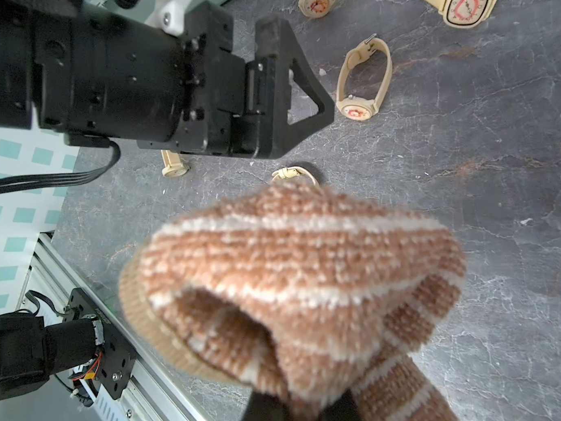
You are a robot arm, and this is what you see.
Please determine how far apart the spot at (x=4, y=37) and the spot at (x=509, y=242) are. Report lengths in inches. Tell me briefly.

Around 11 in.

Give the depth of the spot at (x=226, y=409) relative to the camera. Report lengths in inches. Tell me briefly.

12 in or so.

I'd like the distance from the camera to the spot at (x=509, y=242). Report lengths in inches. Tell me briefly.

Somewhere near 7 in.

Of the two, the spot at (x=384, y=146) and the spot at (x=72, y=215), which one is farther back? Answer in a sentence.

It would be the spot at (x=72, y=215).

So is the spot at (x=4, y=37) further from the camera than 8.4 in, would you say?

no

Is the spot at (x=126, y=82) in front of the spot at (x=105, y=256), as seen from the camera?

yes

